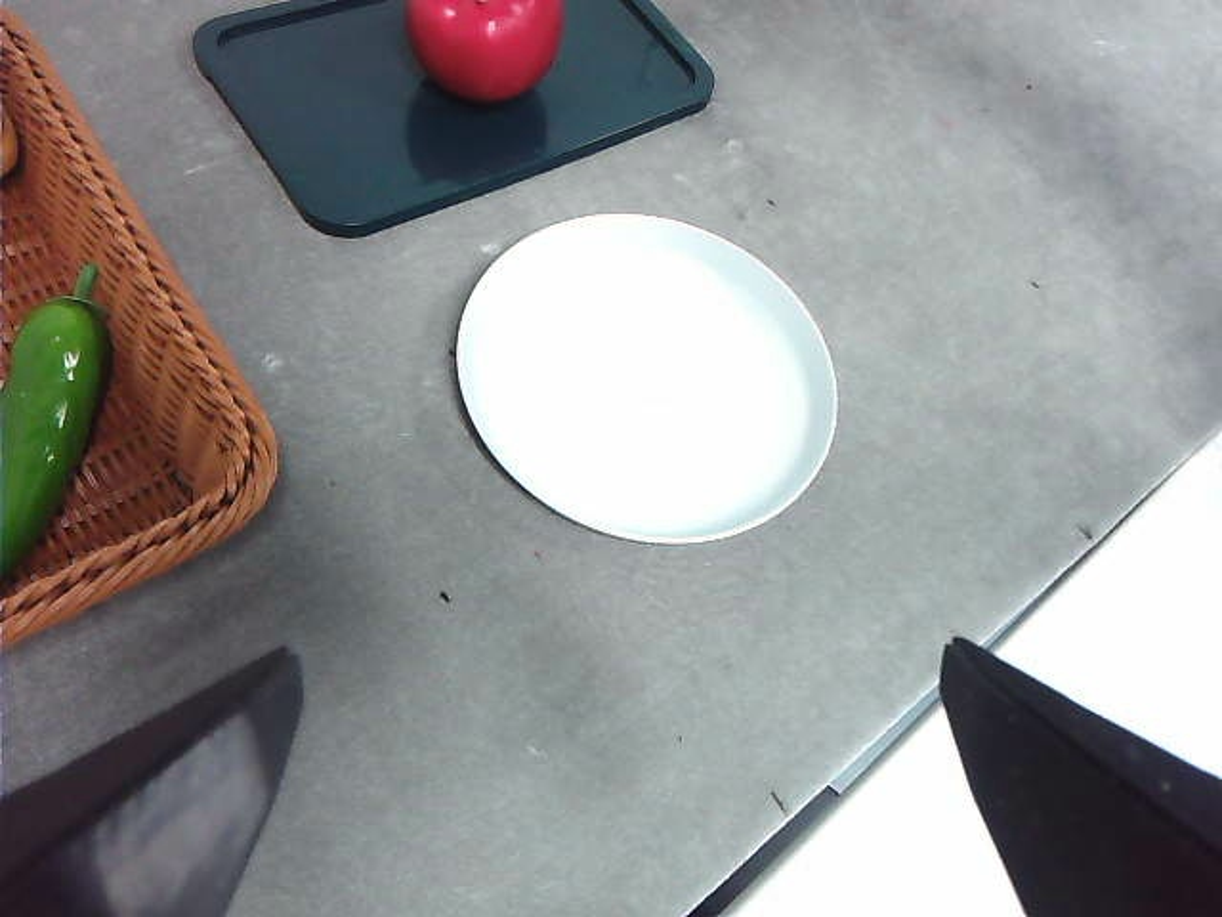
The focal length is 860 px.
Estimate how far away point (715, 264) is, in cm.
46.2
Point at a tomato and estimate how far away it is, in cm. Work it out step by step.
Location: (487, 42)
Edges: (415, 51), (556, 51)
Apparent size = 556 - 415 = 141 px
Actual size ~ 7.5 cm
Distance = focal length * actual size / apparent size = 860 * 7.5 / 141 = 45.7 cm
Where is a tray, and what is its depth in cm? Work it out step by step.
Location: (346, 134)
Edges: (237, 119), (680, 119)
Apparent size = 680 - 237 = 443 px
Actual size ~ 24.6 cm
Distance = focal length * actual size / apparent size = 860 * 24.6 / 443 = 47.8 cm
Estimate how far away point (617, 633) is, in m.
0.368
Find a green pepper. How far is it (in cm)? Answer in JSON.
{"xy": [48, 409], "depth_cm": 32.5}
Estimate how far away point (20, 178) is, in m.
0.392
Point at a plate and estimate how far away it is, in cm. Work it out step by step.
Location: (648, 375)
Edges: (473, 292), (819, 466)
Apparent size = sqrt((819 - 473)**2 + (466 - 292)**2) = 387 px
Actual size ~ 18.6 cm
Distance = focal length * actual size / apparent size = 860 * 18.6 / 387 = 41.3 cm
